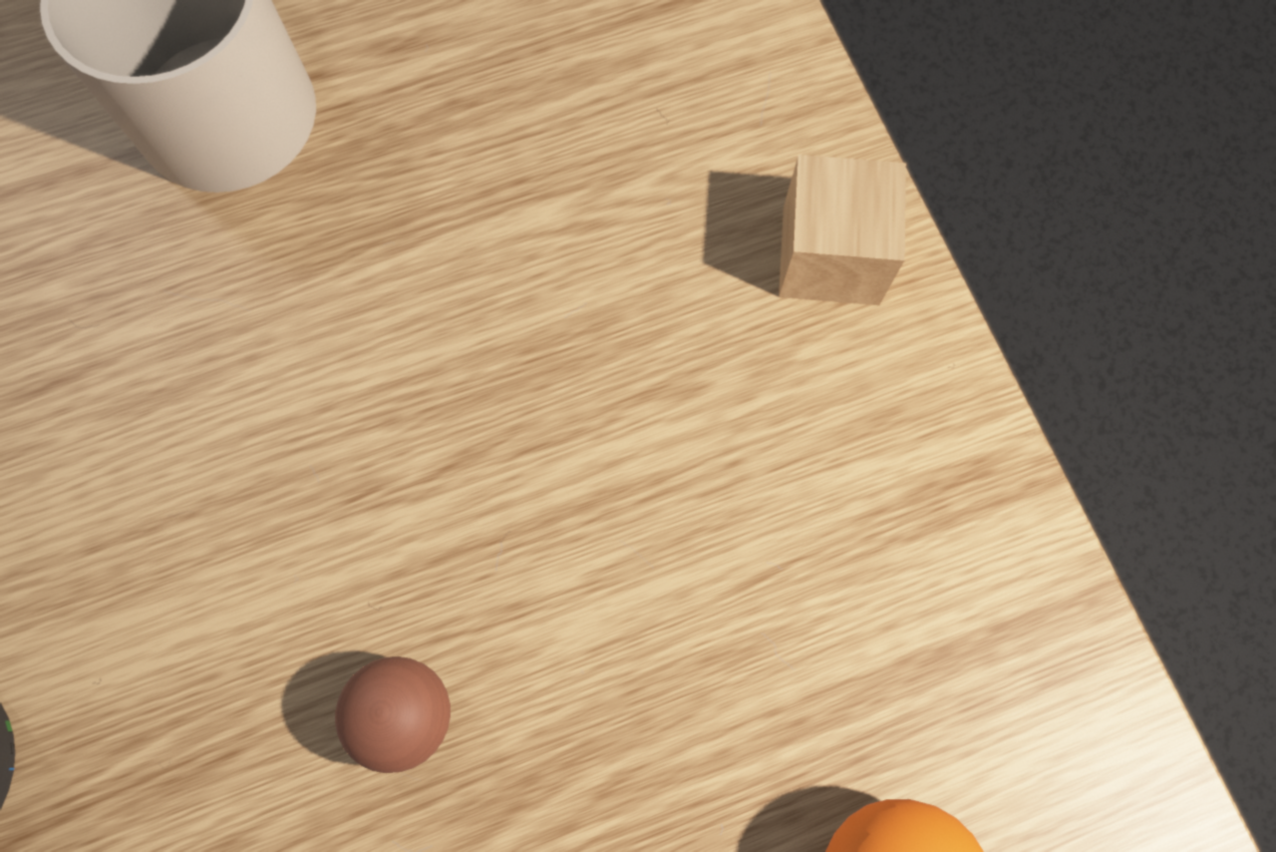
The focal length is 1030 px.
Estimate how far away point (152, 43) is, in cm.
47.8
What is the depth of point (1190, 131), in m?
1.340
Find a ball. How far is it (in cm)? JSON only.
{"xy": [393, 714], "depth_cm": 36.8}
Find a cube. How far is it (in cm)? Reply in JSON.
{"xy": [842, 229], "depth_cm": 42.2}
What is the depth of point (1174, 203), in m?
1.309
